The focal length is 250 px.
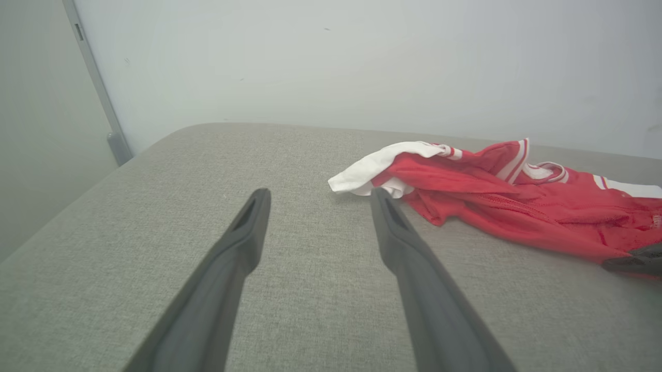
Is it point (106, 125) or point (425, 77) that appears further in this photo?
point (106, 125)

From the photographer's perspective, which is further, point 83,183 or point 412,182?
point 83,183

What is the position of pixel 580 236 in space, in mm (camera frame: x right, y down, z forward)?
(231, 54, 222)

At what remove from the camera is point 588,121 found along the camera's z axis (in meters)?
0.597

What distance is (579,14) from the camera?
0.484 metres

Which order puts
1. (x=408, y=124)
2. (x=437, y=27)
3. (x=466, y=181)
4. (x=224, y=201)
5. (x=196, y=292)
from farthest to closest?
(x=408, y=124) > (x=437, y=27) > (x=224, y=201) > (x=466, y=181) > (x=196, y=292)

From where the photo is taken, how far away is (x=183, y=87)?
0.647 m

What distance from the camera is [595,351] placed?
0.171m

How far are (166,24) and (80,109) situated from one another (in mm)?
308

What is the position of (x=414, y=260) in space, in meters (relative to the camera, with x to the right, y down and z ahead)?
(0.024, 0.023, 0.071)

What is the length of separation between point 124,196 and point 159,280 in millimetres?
152

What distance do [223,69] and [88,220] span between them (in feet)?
1.530

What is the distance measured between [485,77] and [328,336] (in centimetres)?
63.1

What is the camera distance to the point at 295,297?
0.649 ft

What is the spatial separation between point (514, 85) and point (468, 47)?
14.9cm

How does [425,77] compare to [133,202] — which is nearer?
[133,202]

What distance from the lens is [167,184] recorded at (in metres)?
0.313

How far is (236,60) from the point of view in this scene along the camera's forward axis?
0.597 metres

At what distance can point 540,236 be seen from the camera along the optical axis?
0.744 feet

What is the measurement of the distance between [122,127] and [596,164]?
1.112 m

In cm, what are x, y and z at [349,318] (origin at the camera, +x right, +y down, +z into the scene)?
(1.5, 10.4, 18.7)

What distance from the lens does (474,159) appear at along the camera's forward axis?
0.842 ft

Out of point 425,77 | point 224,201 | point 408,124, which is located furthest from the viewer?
point 408,124
